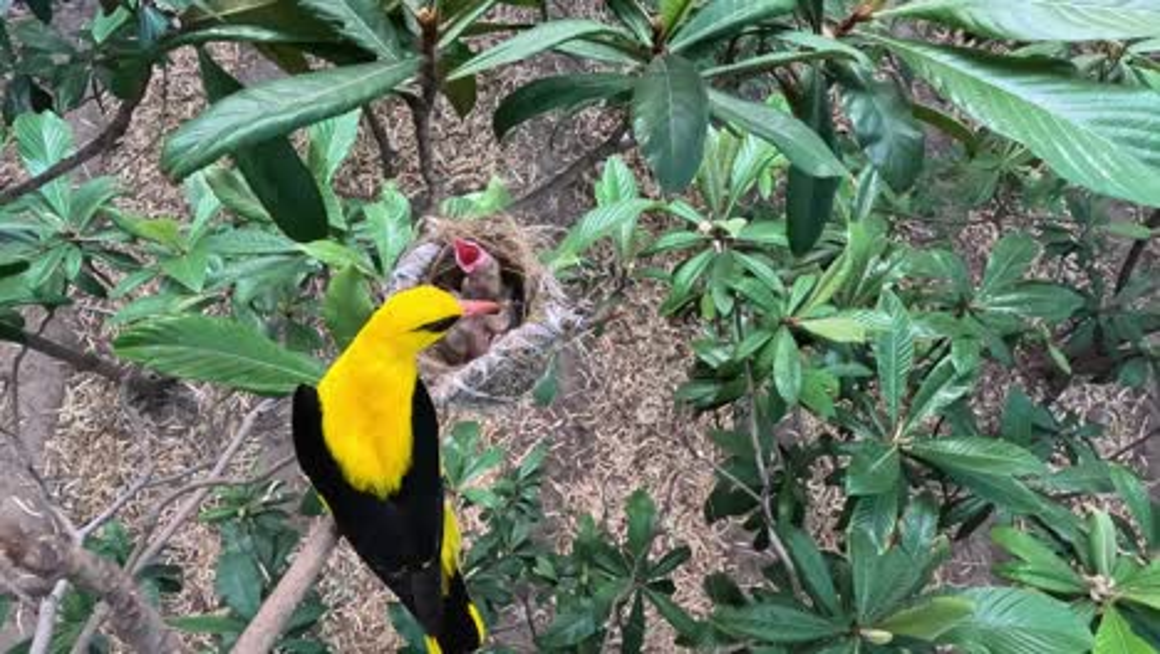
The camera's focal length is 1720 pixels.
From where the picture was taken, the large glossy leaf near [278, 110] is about 94.7 cm away.
